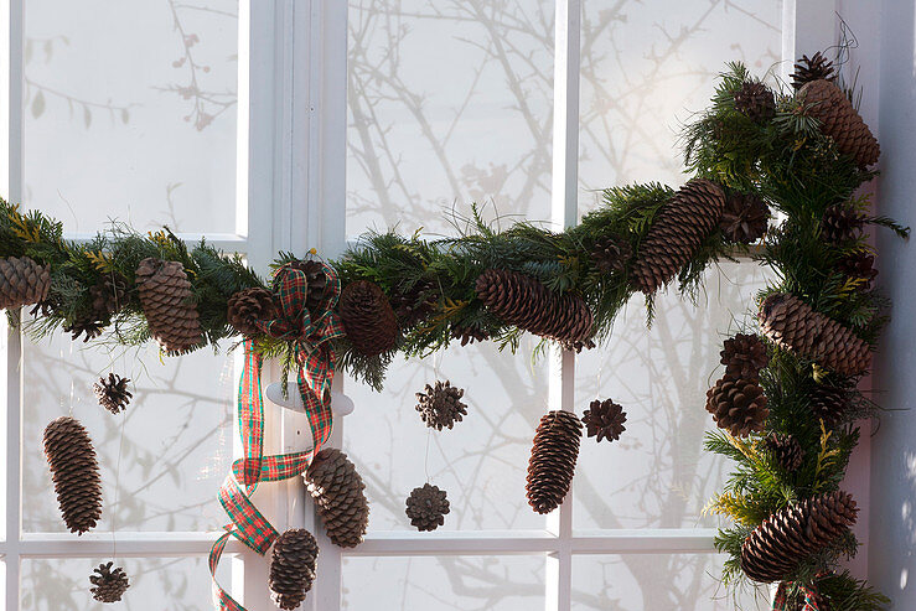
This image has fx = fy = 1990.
The garland on window frame lies at roughly 1.83 meters from the camera.
Comparing the red and green tartan ribbon at <246, 507> and the point at <698, 67>, the smaller distance from the camera belongs to the red and green tartan ribbon at <246, 507>.
The scene depth at the pine cone at <74, 474> is 1.81 meters.
In this image, the depth of the point at <878, 507> is roughly 1.91 meters.
Between the red and green tartan ribbon at <246, 507> and the garland on window frame at <412, 310>, the distance is 0.24 meters.
From where the picture was taken, the point at <736, 140> is about 1.87 meters away.
The point at <736, 140> and the pine cone at <74, 474> sit about 0.69 meters from each other.
